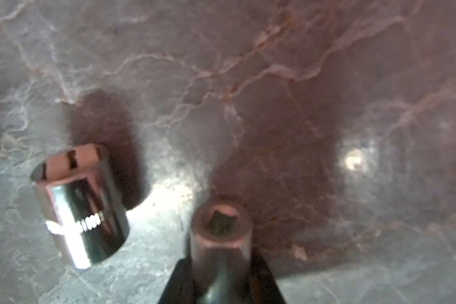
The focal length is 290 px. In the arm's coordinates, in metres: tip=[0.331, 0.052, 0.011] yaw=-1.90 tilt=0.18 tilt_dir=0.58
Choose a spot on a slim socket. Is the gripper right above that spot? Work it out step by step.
Slim socket: at (222, 230)
Where the gripper would land: (220, 279)
Offset right in the image ≈ 0.001 m
Offset up in the image ≈ 0.025 m
Image right, in the arm's axes = (cos(yaw), sin(yaw)) = (cos(-1.90), sin(-1.90)) = (-0.323, -0.946)
Image up, in the arm's axes = (-sin(yaw), cos(yaw)) = (0.946, -0.323)
Move = offset right × image right + offset up × image up = 0.001 × (-0.323, -0.946) + 0.025 × (0.946, -0.323) = (0.023, -0.009) m
Target = tip + move = (0.331, 0.052) + (0.023, -0.009) = (0.354, 0.043) m
Length of the move = √(0.023² + (-0.009)²) = 0.025 m
Lined up (within 0.02 m)? 0.025 ≥ 0.02, so no
